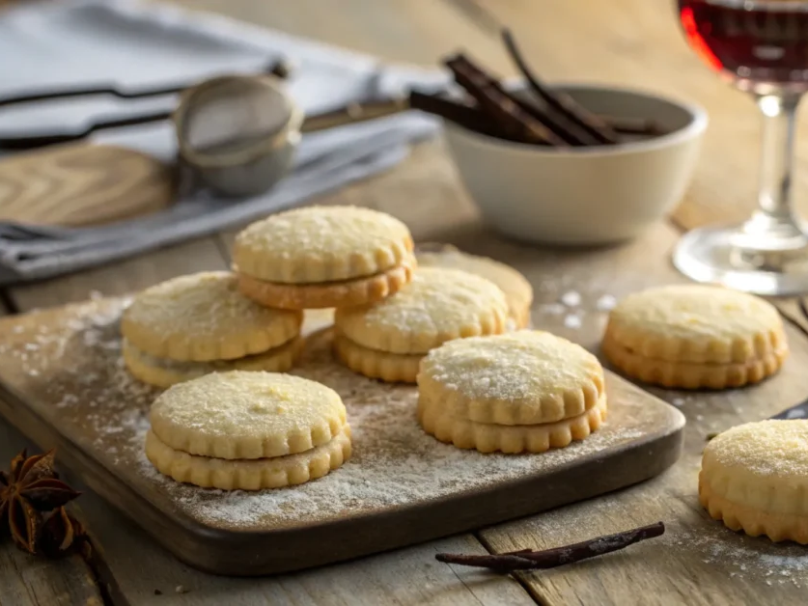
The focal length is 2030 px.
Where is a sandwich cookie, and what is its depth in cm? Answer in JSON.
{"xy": [695, 338], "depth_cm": 67.6}
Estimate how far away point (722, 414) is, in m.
0.672
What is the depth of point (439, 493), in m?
0.600
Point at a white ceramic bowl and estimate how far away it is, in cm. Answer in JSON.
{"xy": [584, 174], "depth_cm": 78.9}
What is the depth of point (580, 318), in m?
0.749
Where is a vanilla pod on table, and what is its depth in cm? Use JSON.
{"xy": [556, 552], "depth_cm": 58.3}
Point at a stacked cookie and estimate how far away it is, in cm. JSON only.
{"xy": [246, 431], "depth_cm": 59.9}
